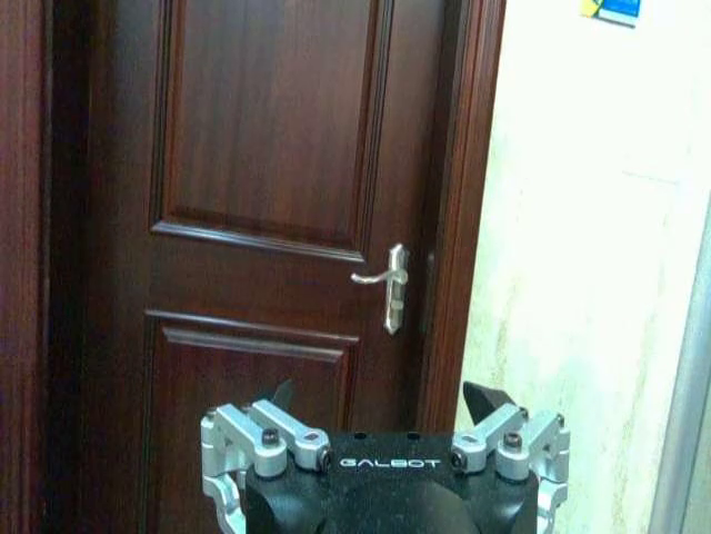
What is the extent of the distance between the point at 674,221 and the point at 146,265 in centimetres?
110.8

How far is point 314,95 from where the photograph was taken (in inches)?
29.45

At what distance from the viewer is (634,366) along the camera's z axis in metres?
0.778

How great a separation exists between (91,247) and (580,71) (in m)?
1.006

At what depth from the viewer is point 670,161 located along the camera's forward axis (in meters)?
0.745

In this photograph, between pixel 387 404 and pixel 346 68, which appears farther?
pixel 387 404

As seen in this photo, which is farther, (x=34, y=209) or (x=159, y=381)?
(x=159, y=381)

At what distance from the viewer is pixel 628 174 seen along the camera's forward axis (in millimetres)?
736

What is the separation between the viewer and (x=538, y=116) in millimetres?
703

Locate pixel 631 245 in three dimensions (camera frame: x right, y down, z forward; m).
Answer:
(0.564, -0.041, 0.751)

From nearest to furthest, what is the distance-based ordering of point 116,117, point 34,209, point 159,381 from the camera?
point 34,209, point 116,117, point 159,381

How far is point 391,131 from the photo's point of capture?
0.770 metres

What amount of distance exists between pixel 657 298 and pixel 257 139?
886 millimetres

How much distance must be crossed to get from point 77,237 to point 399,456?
2.593 feet

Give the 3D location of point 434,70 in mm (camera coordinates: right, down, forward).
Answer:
(155, -322, 768)

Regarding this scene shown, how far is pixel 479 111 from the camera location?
67.0 centimetres

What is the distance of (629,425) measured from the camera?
789 millimetres

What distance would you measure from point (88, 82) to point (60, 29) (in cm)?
8.3

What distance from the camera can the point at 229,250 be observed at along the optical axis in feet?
2.471

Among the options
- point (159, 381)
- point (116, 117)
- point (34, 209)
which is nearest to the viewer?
point (34, 209)

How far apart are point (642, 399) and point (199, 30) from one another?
1104mm

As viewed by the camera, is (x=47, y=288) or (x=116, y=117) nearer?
(x=47, y=288)

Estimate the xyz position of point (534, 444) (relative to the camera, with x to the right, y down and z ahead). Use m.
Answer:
(0.064, 0.048, 0.133)
